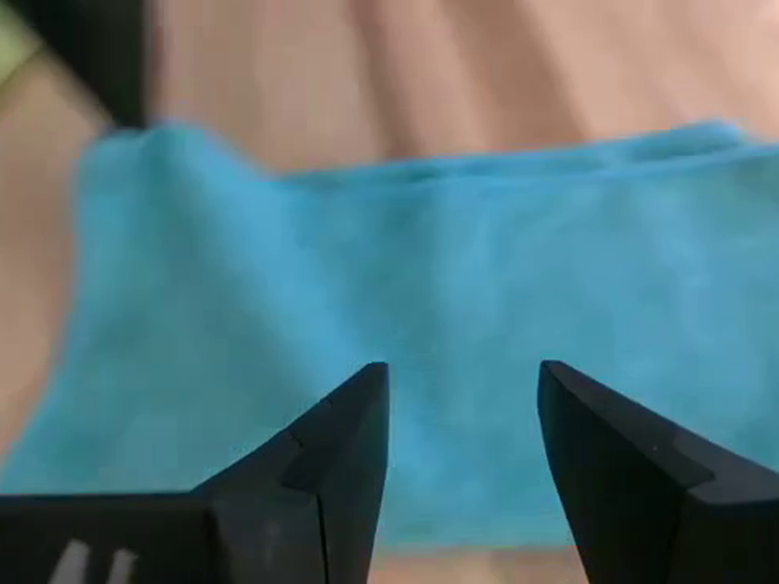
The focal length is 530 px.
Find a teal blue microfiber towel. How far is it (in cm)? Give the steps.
Pixel: (635, 258)
Opposite edges: (462, 158), (463, 544)
Apparent span = sqrt((463 - 462)^2 + (544 - 158)^2) = 386 px
True span ≈ 14.7 cm
Distance from the camera = focal length * true span / apparent span = 530 * 14.7 / 386 = 20.2 cm
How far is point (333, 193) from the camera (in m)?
0.217
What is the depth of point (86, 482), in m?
0.175
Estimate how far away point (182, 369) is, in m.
0.189
